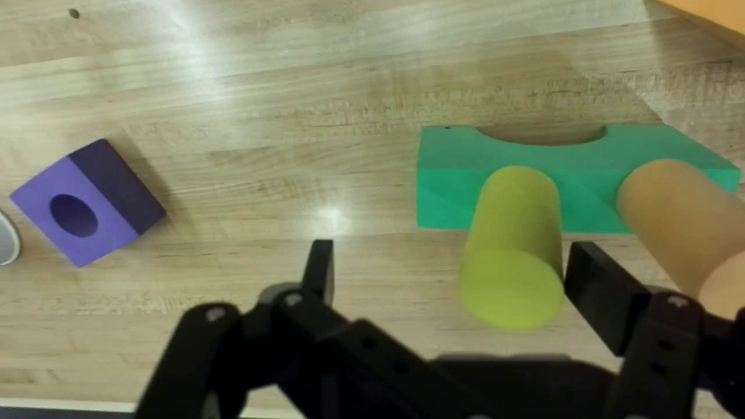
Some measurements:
(1) Tell me the move, in the camera's own directions (left/right, up/down, forward/back), that brings the arched green block seen at 588,167 to where the yellow cylinder seen at 510,290 is. Report lengths in centimeters. Use signs: + is left and down and forward. Answer in JSON.
Solution: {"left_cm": 5.6, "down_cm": 5.0, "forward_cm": -5.5}
(2) To get to the yellow cylinder seen at 510,290 in this view, which way must the tan cylinder seen at 684,216 slide, left or right? Answer in JSON.
Solution: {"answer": "left"}
(3) Would the gripper, opening to 7 cm, be wide enough for the yellow cylinder seen at 510,290? Answer in JSON.
Solution: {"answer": true}
(4) Which way, up or down in the image, would the yellow cylinder seen at 510,290 have to slide to end up at the tan cylinder seen at 684,216? Answer in JSON.
Solution: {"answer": "up"}
